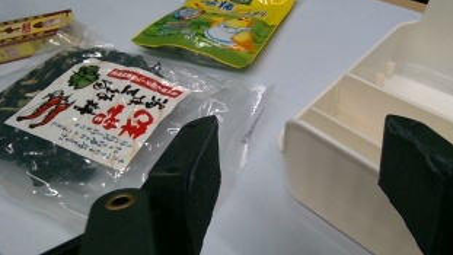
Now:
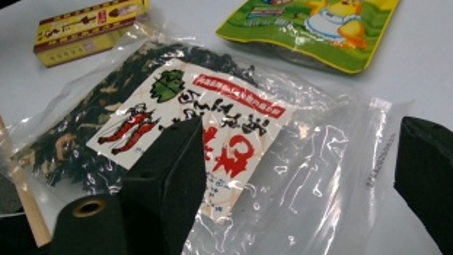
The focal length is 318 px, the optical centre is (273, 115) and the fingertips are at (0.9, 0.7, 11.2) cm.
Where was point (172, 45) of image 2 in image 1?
[92, 49]
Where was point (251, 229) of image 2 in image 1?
[145, 173]
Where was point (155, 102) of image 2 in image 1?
[72, 89]
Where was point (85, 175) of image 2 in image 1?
[2, 146]
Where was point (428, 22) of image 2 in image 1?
[304, 34]
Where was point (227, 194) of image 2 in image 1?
[129, 150]
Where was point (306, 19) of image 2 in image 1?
[206, 30]
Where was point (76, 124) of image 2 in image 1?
out of view
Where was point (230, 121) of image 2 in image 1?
[136, 100]
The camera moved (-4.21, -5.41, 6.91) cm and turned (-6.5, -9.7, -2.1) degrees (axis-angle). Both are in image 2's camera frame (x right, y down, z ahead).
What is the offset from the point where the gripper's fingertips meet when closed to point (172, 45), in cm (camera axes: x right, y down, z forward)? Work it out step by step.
Same point in image 1: (92, 49)
Lens distortion: small
With the camera's turn undone = (92, 49) rotated by (6.5, 9.7, 2.1) degrees = (156, 11)
Parallax in y = 11 − 45 = -34 px
Pixels from centre = 11 − 115 = -104 px
Depth = (focal length × move down − pixels from centre × move ahead) / parallax = (318 × (-5.41) − (-104) × 6.91) / (-34) = (-1720.38 − (-718.64)) / (-34) = -1001.74 / (-34) = 29.5 cm
Right of the camera = (x − centre x) × depth / focal length = (172 − 273) × 29.5 / 318 = -9.4 cm
Down from the camera = (y − centre y) × depth / focal length = (45 − 115) × 29.5 / 318 = -6.5 cm
From the fingertips = (right, down, depth) − fingertips = (-9.4, -6.5, 29.5) − (0.9, 0.7, 11.2) = (-10.3, -7.2, 18.3) cm
Between the fingers? no
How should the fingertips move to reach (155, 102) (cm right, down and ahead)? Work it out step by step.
Same point in image 1: (72, 89)
Lens distortion: small
With the camera's turn undone = (72, 89) rotated by (6.5, 9.7, 2.1) degrees = (140, 50)
Parallax in y = 50 − 102 = -52 px
Pixels from centre = 50 − 115 = -65 px
Depth = (focal length × move down − pixels from centre × move ahead) / parallax = (318 × (-5.41) − (-65) × 6.91) / (-52) = (-1720.38 − (-449.15)) / (-52) = -1271.23 / (-52) = 24.4 cm
Right of the camera = (x − centre x) × depth / focal length = (155 − 273) × 24.4 / 318 = -9.1 cm
Down from the camera = (y − centre y) × depth / focal length = (102 − 115) × 24.4 / 318 = -1.0 cm
From the fingertips = (right, down, depth) − fingertips = (-9.1, -1.0, 24.4) − (0.9, 0.7, 11.2) = (-10.0, -1.7, 13.2) cm
Between the fingers? no
